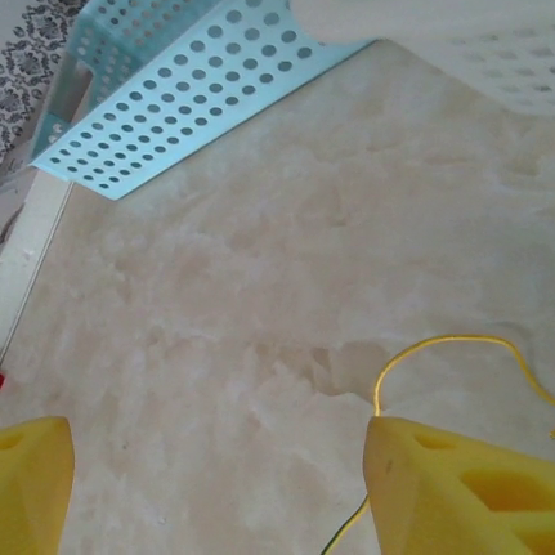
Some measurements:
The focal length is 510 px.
Question: In a 1x2 grid whose cells are indexed by increasing x, which cell contains the white basket at 520,17, column 1 or column 0?
Answer: Column 1.

Question: Suppose a toy car drives from the light blue basket at 192,43 straight to the photo's left side. Does it have to cross the middle of the photo?
Answer: No.

